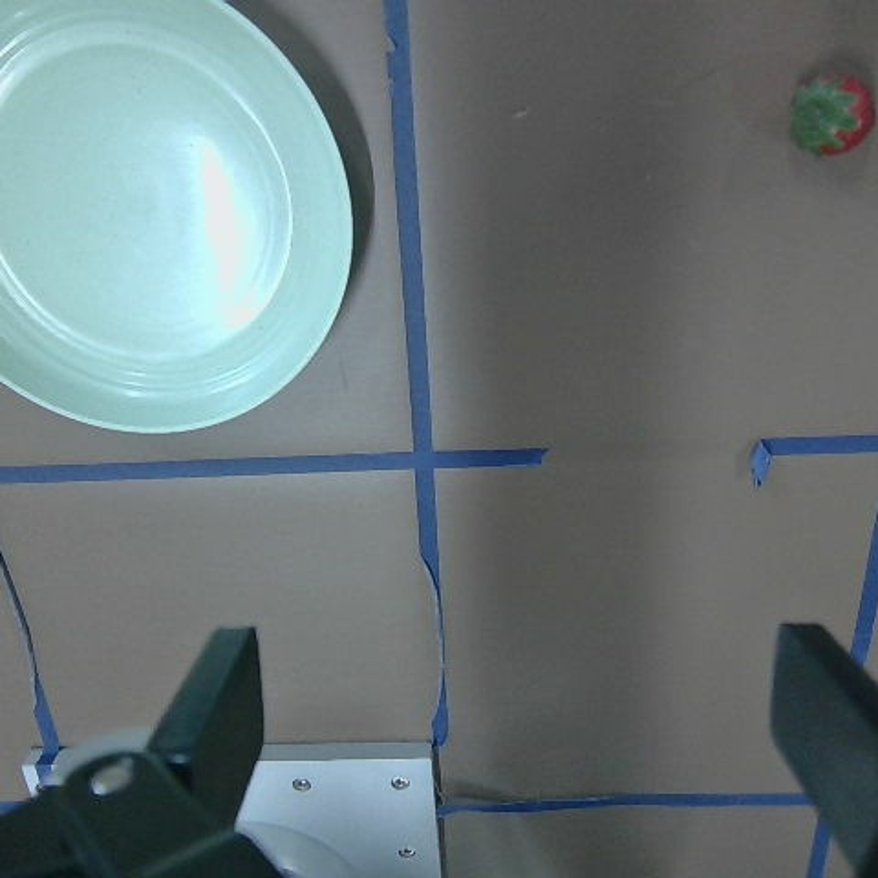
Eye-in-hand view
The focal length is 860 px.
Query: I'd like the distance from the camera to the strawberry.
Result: 0.334 metres
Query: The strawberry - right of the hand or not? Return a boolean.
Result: true
